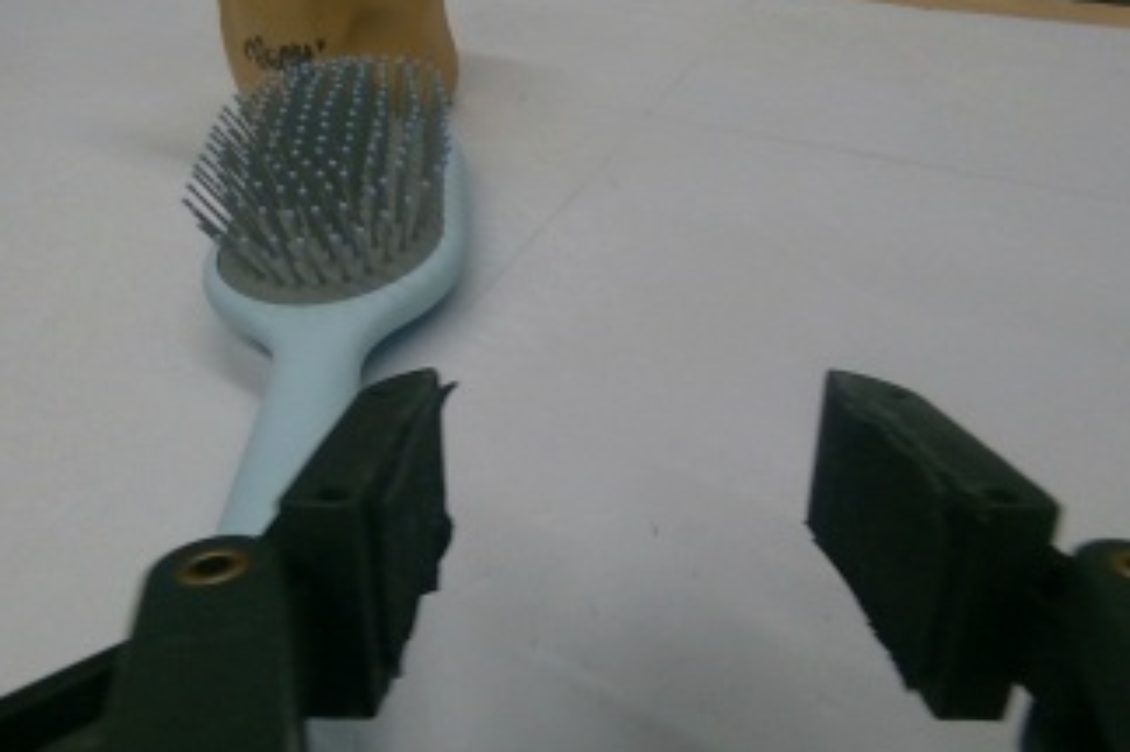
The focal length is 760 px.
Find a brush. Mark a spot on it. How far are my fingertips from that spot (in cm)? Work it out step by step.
Where the fingertips would meet: pixel (629, 453), depth: about 11.2 cm
Brush: pixel (327, 201), depth: about 19.6 cm
Ahead = object depth - fingertip depth = 19.6 - 11.2 = 8.4 cm
Right of the fingertips: about -7.1 cm
Down from the fingertips: about -6.0 cm
Total distance = sqrt(ahead^2 + right^2 + down^2) = sqrt(8.4^2 + (-7.1)^2 + (-6.0)^2) = 12.5 cm
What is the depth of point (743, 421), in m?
0.180
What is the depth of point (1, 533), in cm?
16.7
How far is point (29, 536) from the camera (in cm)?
16.6
